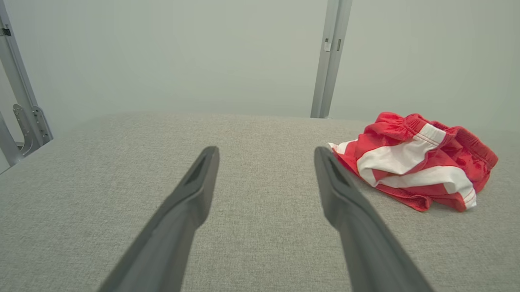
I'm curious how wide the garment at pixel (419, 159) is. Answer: 97 millimeters
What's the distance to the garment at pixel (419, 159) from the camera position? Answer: 265 millimeters
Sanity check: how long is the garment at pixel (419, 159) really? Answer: 171 millimeters
